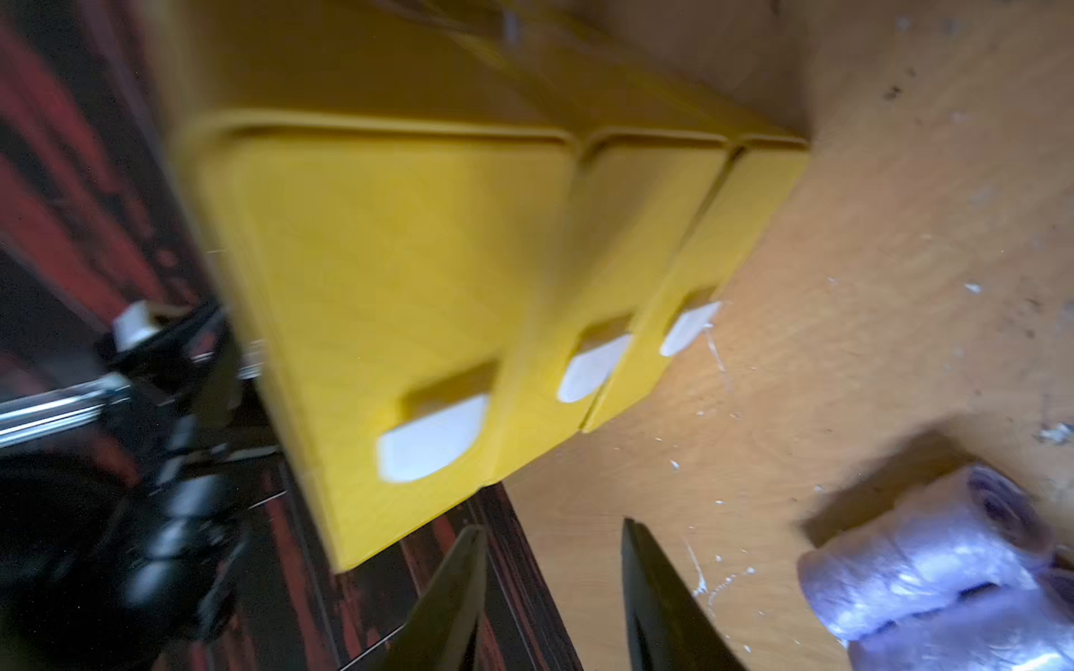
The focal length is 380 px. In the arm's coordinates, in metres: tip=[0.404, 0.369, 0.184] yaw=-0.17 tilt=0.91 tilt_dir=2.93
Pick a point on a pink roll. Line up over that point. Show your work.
Pink roll: pixel (964, 537)
Going straight down, the gripper lands at: (821, 344)
Error right in the picture: about 0.070 m
Error up in the picture: about -0.040 m
Picture right, in the arm's axes = (cos(yaw), sin(yaw)) = (cos(-0.17), sin(-0.17)) = (0.986, -0.169)
Picture up, in the arm's axes = (-sin(yaw), cos(yaw)) = (0.169, 0.986)
Move = error right * picture right + error up * picture up = 0.070 * (0.986, -0.169) + (-0.040) * (0.169, 0.986) = (0.062, -0.051) m
Goal = tip + move = (0.404, 0.369) + (0.062, -0.051) = (0.466, 0.318) m
Distance to move = sqrt(0.062^2 + (-0.051)^2) = 0.080 m
Lined up before the move (within 0.02 m)? 0.080 >= 0.02, so no
